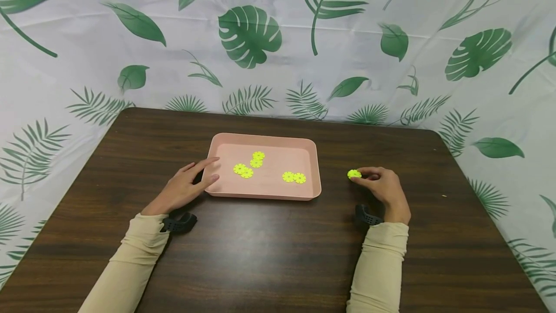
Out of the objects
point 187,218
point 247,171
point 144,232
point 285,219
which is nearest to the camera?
point 144,232

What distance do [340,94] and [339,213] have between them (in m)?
0.39

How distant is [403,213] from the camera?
1.379 feet

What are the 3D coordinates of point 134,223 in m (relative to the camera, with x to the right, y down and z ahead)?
(-0.257, 0.134, 0.378)

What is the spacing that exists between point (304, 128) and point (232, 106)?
0.788ft

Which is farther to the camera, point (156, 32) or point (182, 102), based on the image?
point (182, 102)

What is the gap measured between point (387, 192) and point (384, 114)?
38.2 cm

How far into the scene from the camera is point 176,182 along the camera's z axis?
43.9cm

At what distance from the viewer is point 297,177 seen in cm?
53.1

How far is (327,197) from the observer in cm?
52.5

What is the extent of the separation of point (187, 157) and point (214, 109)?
7.91 inches

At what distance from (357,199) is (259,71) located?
452mm

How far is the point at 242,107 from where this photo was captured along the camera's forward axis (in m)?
0.65

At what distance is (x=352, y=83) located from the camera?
61.1 centimetres

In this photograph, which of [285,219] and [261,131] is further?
[261,131]

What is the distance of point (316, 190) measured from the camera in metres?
0.52

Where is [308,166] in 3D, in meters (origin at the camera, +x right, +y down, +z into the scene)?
(0.090, 0.029, 0.559)

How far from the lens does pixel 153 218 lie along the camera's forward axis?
0.38m

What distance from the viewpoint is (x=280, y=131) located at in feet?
2.11

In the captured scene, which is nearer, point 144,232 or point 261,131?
point 144,232

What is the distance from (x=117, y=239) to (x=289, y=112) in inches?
21.91

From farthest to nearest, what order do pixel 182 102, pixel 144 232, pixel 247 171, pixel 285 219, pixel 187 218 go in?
1. pixel 182 102
2. pixel 247 171
3. pixel 285 219
4. pixel 187 218
5. pixel 144 232

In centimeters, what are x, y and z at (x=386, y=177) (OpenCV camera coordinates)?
(25.2, 5.0, 47.2)
